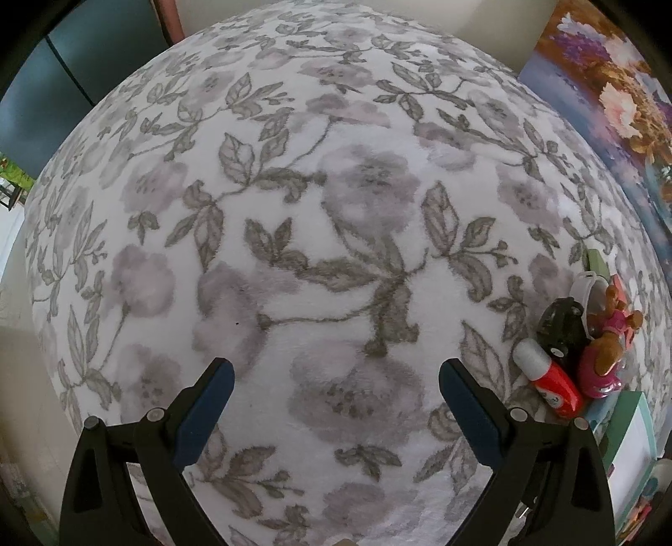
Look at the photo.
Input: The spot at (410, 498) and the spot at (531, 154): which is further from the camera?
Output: The spot at (531, 154) is deeper.
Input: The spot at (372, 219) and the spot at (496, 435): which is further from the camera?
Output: The spot at (372, 219) is deeper.
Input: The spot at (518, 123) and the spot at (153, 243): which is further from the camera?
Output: The spot at (518, 123) is deeper.
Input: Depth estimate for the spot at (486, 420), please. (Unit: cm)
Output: Roughly 6.6 cm from the viewpoint.
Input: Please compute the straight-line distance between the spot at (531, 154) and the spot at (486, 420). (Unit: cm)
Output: Roughly 24.1 cm in a straight line.
